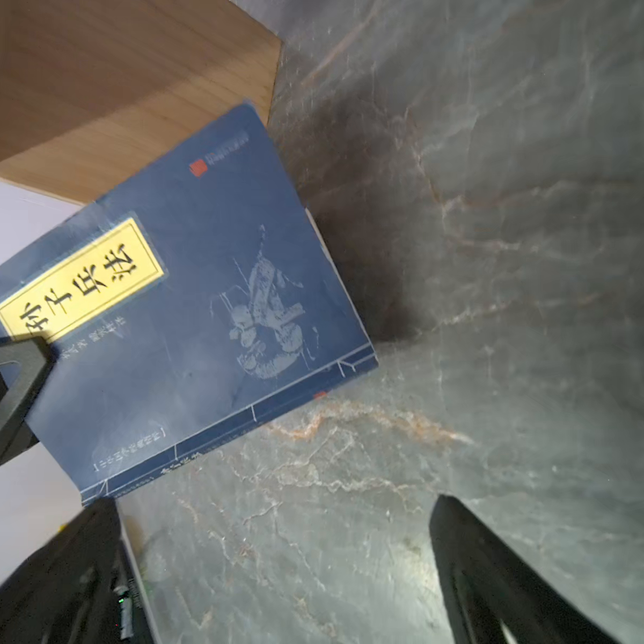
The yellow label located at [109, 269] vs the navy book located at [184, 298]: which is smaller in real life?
yellow label
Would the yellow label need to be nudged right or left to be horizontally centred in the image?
right
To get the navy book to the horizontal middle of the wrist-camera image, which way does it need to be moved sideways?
right
